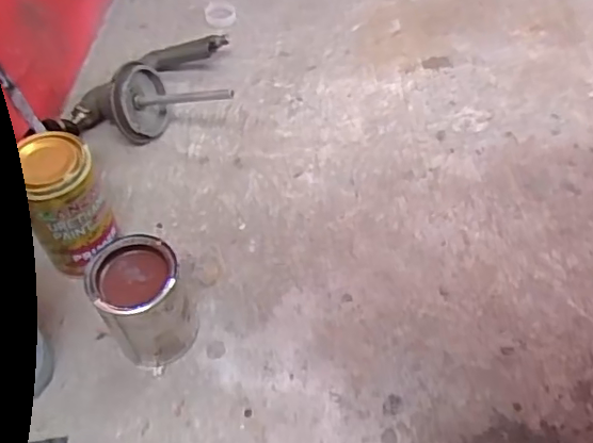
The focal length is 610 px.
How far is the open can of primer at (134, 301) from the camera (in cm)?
52.4
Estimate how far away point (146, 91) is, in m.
0.661
